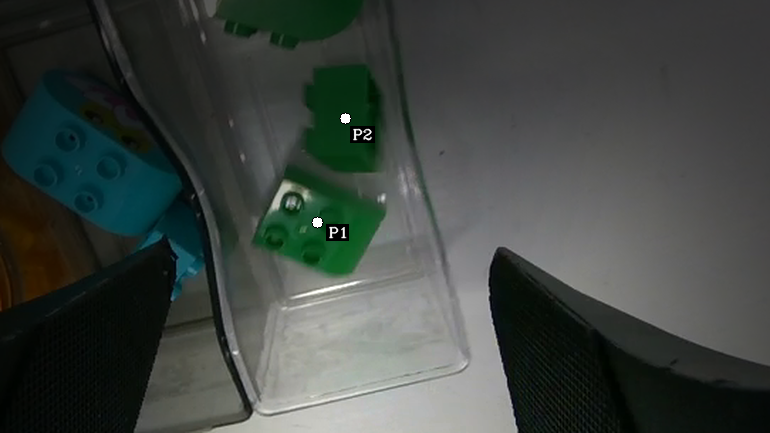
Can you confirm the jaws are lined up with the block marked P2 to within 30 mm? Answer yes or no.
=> yes
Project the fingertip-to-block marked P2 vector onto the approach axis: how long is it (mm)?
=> 67
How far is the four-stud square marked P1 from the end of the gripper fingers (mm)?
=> 73
